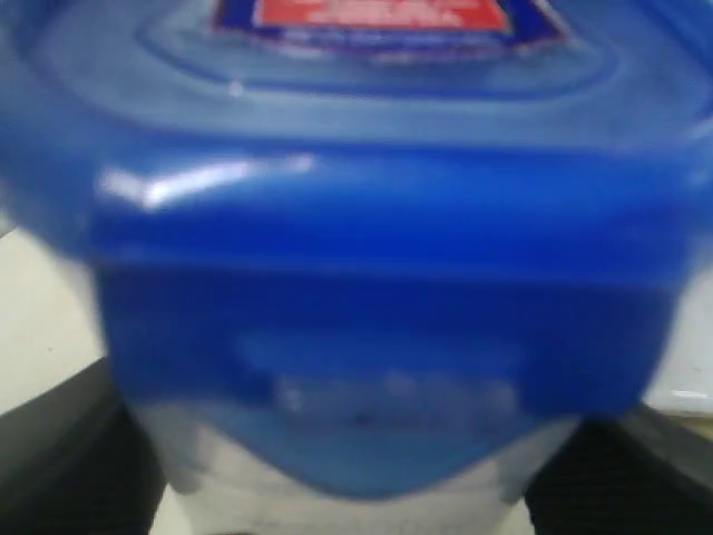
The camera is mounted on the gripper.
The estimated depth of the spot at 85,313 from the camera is 13.3 in.
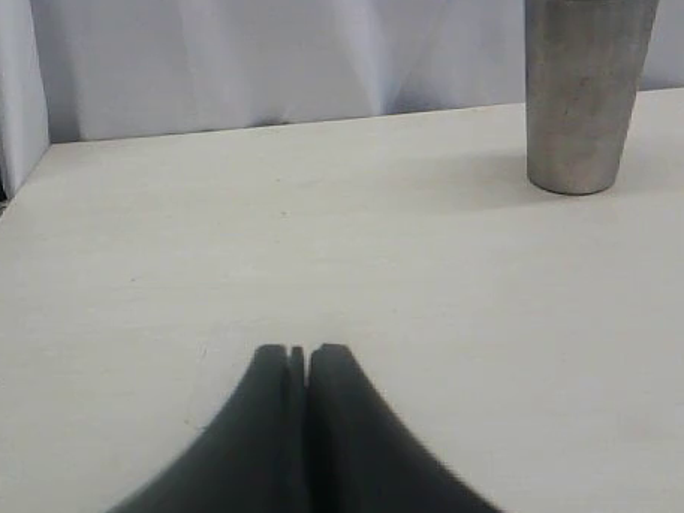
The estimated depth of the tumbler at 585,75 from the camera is 18.9 in.
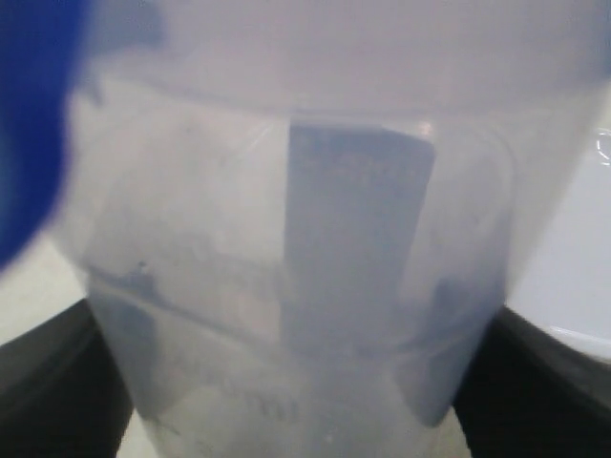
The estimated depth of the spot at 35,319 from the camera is 8.5 in.
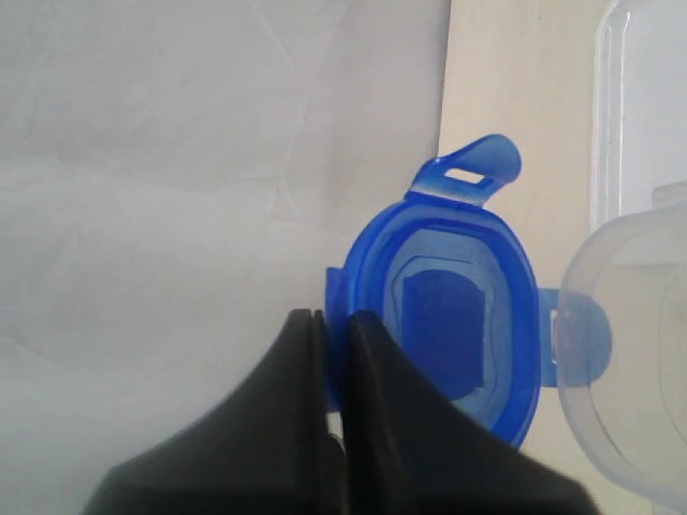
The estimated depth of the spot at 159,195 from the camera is 21.0 in.
